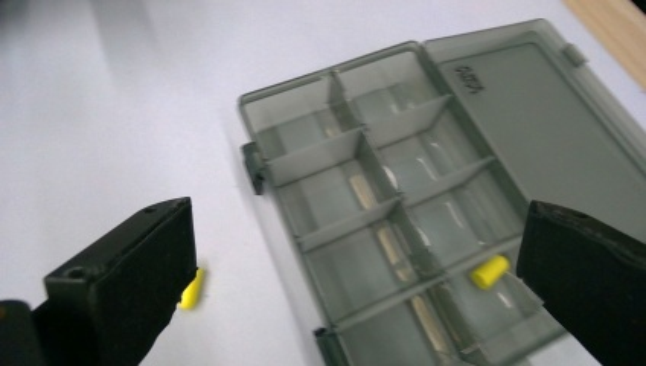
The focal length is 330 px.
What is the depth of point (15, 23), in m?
0.278
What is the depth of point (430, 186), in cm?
19.8
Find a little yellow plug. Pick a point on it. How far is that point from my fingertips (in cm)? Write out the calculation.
Where the fingertips would meet: at (348, 202), depth ≈ 11.2 cm
Little yellow plug: at (488, 273), depth ≈ 20.2 cm
Ahead = object depth - fingertip depth = 20.2 - 11.2 = 9.0 cm
Right of the fingertips ≈ 9.3 cm
Down from the fingertips ≈ 4.9 cm
Total distance = √(ahead² + right² + down²) = √(9.0² + 9.3² + 4.9²) = 13.8 cm
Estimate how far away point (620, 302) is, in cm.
6.2
